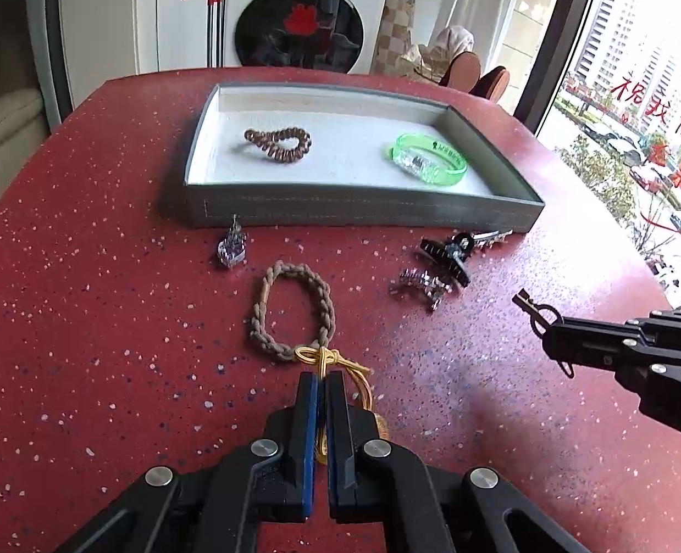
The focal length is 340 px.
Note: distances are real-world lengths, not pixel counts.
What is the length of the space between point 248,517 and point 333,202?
0.19 metres

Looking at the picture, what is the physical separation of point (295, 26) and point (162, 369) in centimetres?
132.9

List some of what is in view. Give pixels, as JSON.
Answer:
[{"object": "yellow hair tie", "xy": [324, 357]}]

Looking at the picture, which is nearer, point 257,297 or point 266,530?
point 266,530

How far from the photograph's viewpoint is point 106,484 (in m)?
0.10

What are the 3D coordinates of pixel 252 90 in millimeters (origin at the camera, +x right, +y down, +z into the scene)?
(-95, -209, 330)

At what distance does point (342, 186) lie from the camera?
8.28 inches

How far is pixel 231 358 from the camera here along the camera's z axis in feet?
0.53

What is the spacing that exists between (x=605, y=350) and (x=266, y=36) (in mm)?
1375

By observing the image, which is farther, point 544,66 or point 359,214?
point 544,66

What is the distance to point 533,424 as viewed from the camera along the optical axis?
16.3 cm

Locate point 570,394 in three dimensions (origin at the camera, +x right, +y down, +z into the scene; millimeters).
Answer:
(156, 76, 179)

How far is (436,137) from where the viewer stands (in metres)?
0.38

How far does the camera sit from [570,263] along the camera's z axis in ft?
0.90

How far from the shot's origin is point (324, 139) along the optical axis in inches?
12.48

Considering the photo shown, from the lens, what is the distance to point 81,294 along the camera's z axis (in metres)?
0.17

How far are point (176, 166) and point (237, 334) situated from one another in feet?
0.59

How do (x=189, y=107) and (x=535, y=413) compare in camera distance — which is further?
(x=189, y=107)
